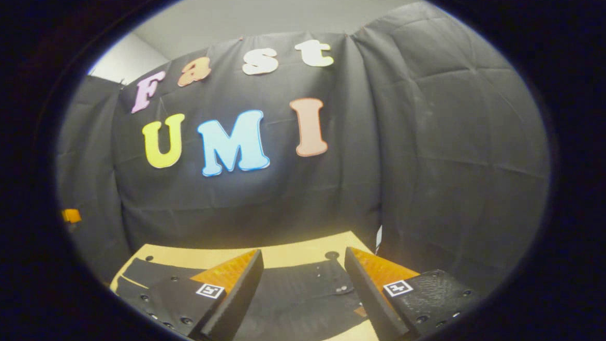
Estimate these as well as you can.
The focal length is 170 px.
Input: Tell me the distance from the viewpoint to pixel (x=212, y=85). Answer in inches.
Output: 27.3 inches
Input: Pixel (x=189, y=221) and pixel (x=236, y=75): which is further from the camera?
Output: pixel (x=189, y=221)
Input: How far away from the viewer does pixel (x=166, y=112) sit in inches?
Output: 27.6 inches
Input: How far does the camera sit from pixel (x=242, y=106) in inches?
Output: 28.6 inches
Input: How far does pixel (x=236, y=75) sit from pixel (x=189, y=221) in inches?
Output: 38.0 inches
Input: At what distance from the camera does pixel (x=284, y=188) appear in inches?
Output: 32.4 inches
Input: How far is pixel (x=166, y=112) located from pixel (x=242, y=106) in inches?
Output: 19.8 inches
